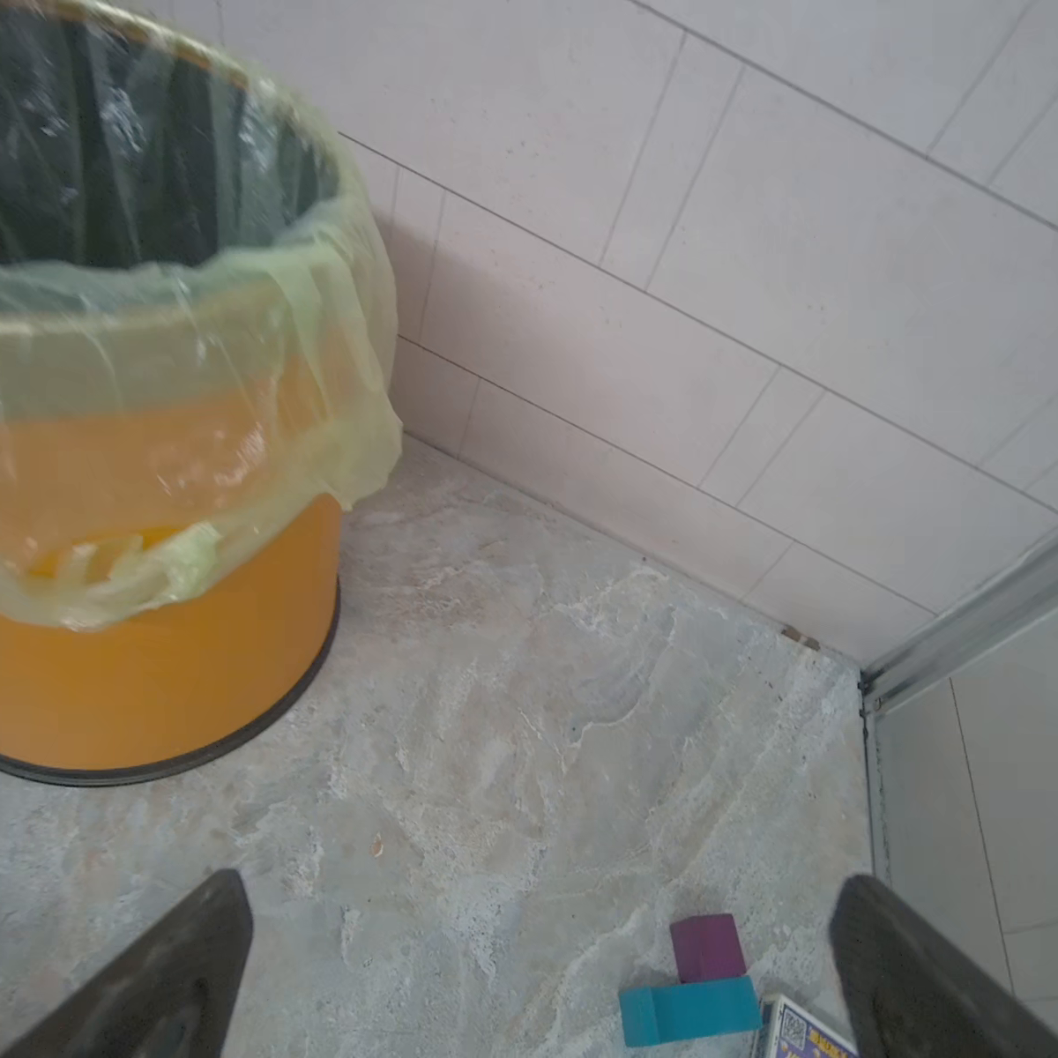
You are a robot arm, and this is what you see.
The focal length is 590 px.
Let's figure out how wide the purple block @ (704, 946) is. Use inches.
Something like 1.6 in.
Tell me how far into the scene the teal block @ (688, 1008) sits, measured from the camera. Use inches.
Looks like 13.3 in.
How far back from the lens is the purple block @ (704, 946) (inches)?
Estimated at 13.9 in.
